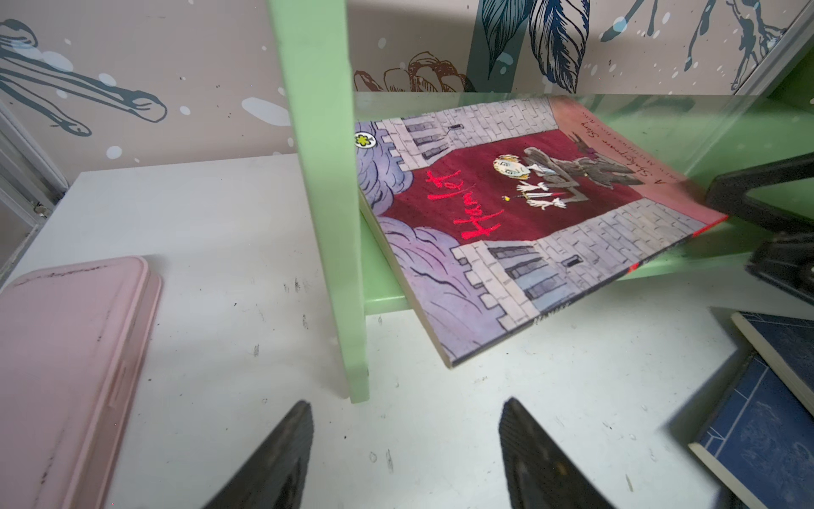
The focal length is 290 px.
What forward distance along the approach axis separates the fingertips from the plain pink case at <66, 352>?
7.2 cm
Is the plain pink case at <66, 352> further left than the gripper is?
Yes
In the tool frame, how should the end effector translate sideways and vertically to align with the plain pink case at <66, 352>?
Left by 21.6 cm / down by 5.0 cm
